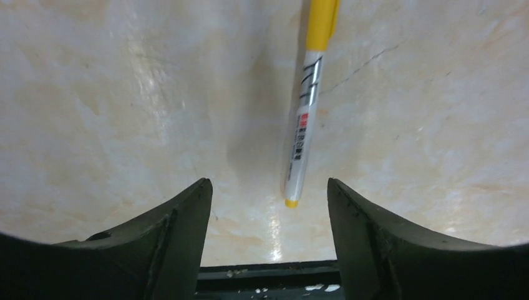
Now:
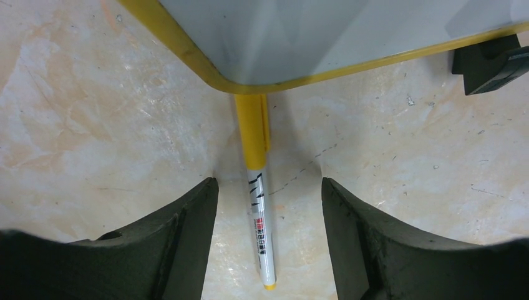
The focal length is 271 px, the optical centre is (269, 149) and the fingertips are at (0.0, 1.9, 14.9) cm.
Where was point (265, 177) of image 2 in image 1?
[322, 66]
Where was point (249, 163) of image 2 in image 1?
[312, 41]
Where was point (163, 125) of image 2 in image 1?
out of view
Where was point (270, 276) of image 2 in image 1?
[297, 191]
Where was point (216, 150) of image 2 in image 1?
[276, 29]
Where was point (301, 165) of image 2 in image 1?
[356, 64]
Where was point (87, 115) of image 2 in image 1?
out of view
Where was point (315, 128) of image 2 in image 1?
[382, 22]
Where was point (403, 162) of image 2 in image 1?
[455, 80]
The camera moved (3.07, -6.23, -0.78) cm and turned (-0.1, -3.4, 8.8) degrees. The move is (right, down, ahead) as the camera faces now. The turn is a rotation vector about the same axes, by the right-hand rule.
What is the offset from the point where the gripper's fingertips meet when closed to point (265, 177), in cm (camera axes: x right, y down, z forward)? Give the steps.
In image 1: (322, 66)
Lens distortion: small
With the camera's turn undone = (322, 66) rotated by (0.1, 3.4, -8.8) degrees = (325, 56)
Disparity in y = 56 - 177 = -121 px
Pixels from centre = 56 - 149 = -93 px
Depth = (focal length × move down - pixels from centre × move ahead) / disparity = (271 × (-6.23) - (-93) × (-0.78)) / (-121) = (-1688.33 - 72.54) / (-121) = -1760.87 / (-121) = 14.6 cm
Right of the camera = (x - centre x) × depth / focal length = (265 - 269) × 14.6 / 271 = -0.2 cm
Down from the camera = (y - centre y) × depth / focal length = (177 - 149) × 14.6 / 271 = 1.5 cm
From the fingertips = (right, down, depth) - fingertips = (-0.2, 1.5, 14.6) - (0.0, 1.9, 14.9) = (-0.2, -0.4, -0.3) cm
Between the fingers? yes
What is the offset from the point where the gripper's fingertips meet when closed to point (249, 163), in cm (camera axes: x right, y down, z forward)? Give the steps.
In image 1: (312, 41)
Lens distortion: small
With the camera's turn undone = (312, 41) rotated by (0.1, 3.4, -8.8) degrees = (311, 33)
Disparity in y = 33 - 163 = -130 px
Pixels from centre = 33 - 149 = -116 px
Depth = (focal length × move down - pixels from centre × move ahead) / disparity = (271 × (-6.23) - (-116) × (-0.78)) / (-130) = (-1688.33 - 90.48) / (-130) = -1778.81 / (-130) = 13.7 cm
Right of the camera = (x - centre x) × depth / focal length = (249 - 269) × 13.7 / 271 = -1.0 cm
Down from the camera = (y - centre y) × depth / focal length = (163 - 149) × 13.7 / 271 = 0.7 cm
From the fingertips = (right, down, depth) - fingertips = (-1.0, 0.7, 13.7) - (0.0, 1.9, 14.9) = (-1.0, -1.2, -1.2) cm
Between the fingers? maybe
